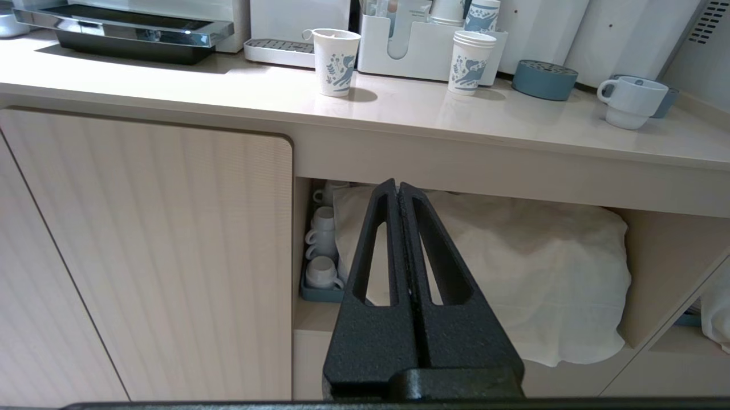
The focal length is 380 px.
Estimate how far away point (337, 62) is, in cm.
56.3
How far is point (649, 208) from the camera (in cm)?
64.1
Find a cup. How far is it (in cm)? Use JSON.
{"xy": [335, 41], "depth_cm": 54.4}
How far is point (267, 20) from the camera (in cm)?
73.4
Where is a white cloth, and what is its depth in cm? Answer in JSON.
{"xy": [540, 248], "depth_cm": 83.0}
